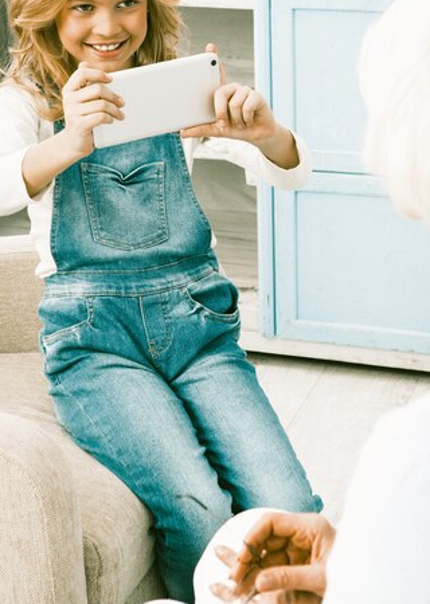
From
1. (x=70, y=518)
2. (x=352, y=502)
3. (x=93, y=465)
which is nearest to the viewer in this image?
(x=352, y=502)

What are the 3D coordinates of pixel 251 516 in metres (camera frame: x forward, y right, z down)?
(1.31, 0.04, 0.23)

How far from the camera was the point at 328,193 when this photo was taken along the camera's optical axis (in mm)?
2670

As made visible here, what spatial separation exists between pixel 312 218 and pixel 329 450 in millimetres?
519

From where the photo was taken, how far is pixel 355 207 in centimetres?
266

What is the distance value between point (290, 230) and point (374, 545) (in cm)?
190

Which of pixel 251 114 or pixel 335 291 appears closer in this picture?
pixel 251 114

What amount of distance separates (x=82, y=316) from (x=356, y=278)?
1.05 meters

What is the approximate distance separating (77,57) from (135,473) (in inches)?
25.0

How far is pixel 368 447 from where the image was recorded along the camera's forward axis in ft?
2.88

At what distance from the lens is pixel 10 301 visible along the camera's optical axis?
2.04m

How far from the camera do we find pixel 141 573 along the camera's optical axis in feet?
5.47

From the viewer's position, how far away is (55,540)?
4.67 ft

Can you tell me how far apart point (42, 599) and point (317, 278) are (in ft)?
4.76

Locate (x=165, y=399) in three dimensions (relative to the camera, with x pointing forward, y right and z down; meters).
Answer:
(1.76, -0.07, 0.14)

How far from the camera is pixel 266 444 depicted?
69.1 inches

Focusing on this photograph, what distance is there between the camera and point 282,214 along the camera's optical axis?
8.90 ft

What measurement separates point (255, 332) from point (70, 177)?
3.61 ft

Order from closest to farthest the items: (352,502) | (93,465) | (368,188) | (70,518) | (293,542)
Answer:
(352,502) → (293,542) → (70,518) → (93,465) → (368,188)

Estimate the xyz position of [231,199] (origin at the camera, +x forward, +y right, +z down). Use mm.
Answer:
(3277, 45, -273)

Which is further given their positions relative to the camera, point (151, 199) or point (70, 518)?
point (151, 199)

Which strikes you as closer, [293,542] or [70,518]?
[293,542]

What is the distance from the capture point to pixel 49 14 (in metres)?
1.80
